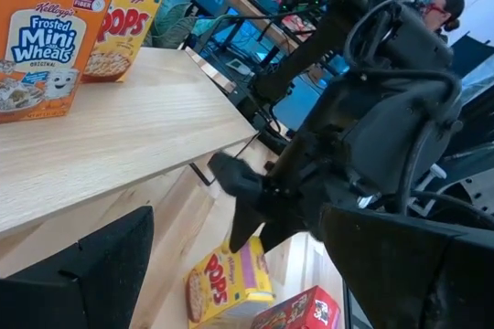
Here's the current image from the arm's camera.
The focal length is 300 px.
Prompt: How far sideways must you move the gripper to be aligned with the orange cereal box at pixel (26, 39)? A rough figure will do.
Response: 13 centimeters left

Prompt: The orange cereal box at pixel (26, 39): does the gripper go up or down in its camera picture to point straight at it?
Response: up

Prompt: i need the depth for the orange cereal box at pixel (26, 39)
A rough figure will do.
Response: about 19 centimeters

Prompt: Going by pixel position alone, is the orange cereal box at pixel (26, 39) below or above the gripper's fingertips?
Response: above

